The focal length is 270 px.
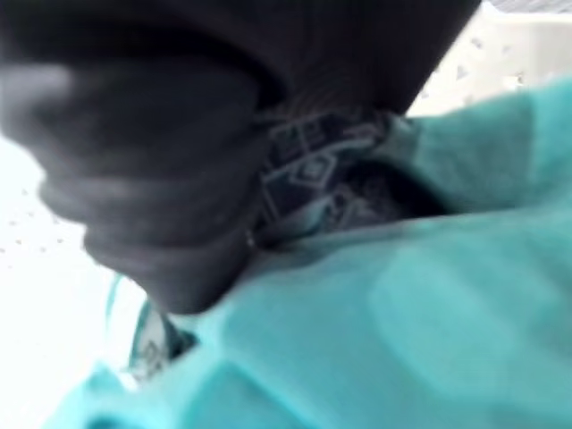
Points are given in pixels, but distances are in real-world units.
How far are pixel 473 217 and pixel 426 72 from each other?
6.0 centimetres

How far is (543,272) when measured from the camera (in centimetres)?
6.6

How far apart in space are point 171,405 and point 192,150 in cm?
5.7

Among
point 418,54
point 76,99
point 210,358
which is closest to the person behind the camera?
point 76,99

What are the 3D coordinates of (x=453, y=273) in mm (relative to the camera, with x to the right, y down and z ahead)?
(44, 12, 67)

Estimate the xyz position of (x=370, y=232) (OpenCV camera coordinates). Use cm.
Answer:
(2.9, 0.3, 8.5)

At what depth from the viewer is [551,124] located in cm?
8.6

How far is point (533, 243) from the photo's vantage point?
0.07 meters

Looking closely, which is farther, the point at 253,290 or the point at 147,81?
the point at 253,290

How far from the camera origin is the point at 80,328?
16.1cm

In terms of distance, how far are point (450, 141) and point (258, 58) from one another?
0.258 feet

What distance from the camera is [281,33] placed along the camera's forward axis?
0.197 feet

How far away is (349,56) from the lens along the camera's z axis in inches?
3.53

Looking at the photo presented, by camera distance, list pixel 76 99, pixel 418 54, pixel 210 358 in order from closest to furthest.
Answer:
pixel 76 99 < pixel 210 358 < pixel 418 54

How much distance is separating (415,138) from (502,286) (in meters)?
0.06

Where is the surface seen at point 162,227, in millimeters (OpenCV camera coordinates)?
(-23, 1, 55)

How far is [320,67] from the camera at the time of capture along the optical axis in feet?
0.28

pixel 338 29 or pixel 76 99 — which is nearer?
pixel 76 99

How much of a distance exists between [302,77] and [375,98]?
3.8 centimetres

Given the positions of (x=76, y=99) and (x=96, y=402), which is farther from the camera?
(x=96, y=402)

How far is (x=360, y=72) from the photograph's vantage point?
9.7cm

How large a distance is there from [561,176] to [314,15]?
9.4 centimetres

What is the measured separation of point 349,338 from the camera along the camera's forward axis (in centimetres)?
5.8
